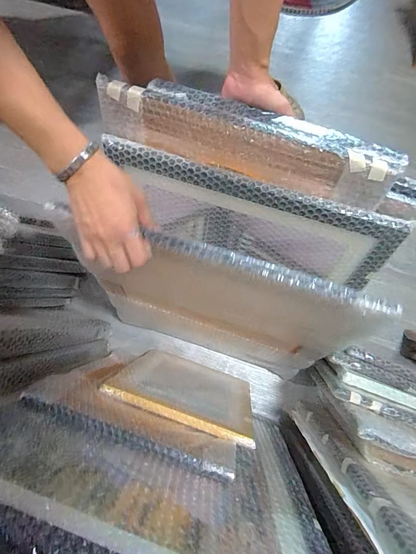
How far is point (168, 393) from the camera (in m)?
0.68
